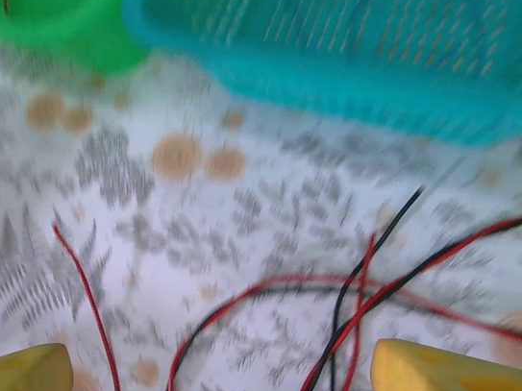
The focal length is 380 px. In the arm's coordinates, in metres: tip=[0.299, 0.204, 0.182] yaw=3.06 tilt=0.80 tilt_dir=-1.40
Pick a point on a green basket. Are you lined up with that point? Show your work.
Green basket: at (72, 23)
Spot straight below the gripper: (282, 351)
Offset right in the image ≈ -0.105 m
Offset up in the image ≈ 0.196 m
Image right, in the arm's axes = (cos(yaw), sin(yaw)) = (cos(3.06), sin(3.06)) = (-0.997, 0.082)
Image up, in the arm's axes = (-sin(yaw), cos(yaw)) = (-0.082, -0.997)
Move = offset right × image right + offset up × image up = -0.105 × (-0.997, 0.082) + 0.196 × (-0.082, -0.997) = (0.089, -0.204) m
Target = tip + move = (0.299, 0.204) + (0.089, -0.204) = (0.388, 0.000) m
Distance to move = √(0.089² + (-0.204)²) = 0.223 m
Lined up (within 0.02 m)? 0.223 ≥ 0.02, so no
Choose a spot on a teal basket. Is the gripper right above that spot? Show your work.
Teal basket: at (411, 60)
Spot straight below the gripper: (282, 351)
Offset right in the image ≈ 0.110 m
Offset up in the image ≈ 0.198 m
Image right, in the arm's axes = (cos(yaw), sin(yaw)) = (cos(3.06), sin(3.06)) = (-0.997, 0.082)
Image up, in the arm's axes = (-sin(yaw), cos(yaw)) = (-0.082, -0.997)
Move = offset right × image right + offset up × image up = 0.110 × (-0.997, 0.082) + 0.198 × (-0.082, -0.997) = (-0.126, -0.188) m
Target = tip + move = (0.299, 0.204) + (-0.126, -0.188) = (0.173, 0.016) m
Distance to move = √((-0.126)² + (-0.188)²) = 0.226 m
Lined up (within 0.02 m)? 0.226 ≥ 0.02, so no
